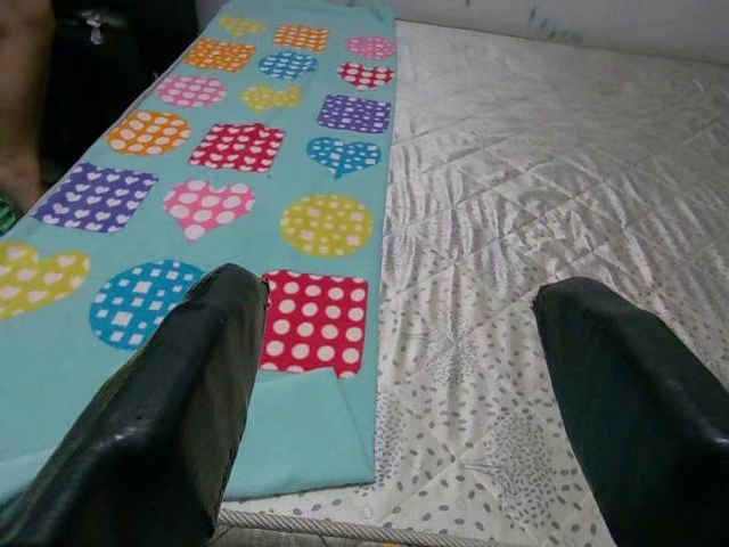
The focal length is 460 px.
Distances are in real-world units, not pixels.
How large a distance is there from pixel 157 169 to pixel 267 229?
0.219 meters

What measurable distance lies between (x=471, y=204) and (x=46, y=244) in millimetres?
580

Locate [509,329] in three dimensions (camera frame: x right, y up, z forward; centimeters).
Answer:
(16.9, -6.8, 55.1)

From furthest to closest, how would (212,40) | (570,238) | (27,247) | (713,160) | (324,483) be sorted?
(212,40) → (713,160) → (570,238) → (27,247) → (324,483)

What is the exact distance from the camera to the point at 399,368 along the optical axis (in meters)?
0.501

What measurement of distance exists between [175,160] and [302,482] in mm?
539

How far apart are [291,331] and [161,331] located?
45.6 centimetres

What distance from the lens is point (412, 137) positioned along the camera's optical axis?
33.37 inches

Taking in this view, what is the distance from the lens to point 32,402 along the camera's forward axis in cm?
43.3

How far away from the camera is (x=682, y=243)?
2.312 ft

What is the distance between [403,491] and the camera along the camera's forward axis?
410 mm

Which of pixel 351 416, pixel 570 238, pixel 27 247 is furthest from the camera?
pixel 570 238

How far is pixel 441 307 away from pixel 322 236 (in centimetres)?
18.7

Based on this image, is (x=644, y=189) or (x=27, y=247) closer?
(x=27, y=247)

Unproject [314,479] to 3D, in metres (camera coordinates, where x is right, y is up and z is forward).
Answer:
(-0.045, -0.178, 0.403)

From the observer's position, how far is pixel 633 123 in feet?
3.210

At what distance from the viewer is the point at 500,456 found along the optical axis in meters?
0.441

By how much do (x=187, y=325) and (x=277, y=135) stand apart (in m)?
0.783

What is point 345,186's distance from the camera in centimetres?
71.8

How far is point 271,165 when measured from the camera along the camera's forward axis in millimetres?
736

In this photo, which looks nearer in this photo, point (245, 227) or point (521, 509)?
point (521, 509)

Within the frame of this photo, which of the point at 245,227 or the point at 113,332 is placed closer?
the point at 113,332

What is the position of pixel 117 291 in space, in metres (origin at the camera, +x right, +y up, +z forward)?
(-0.286, -0.021, 0.535)
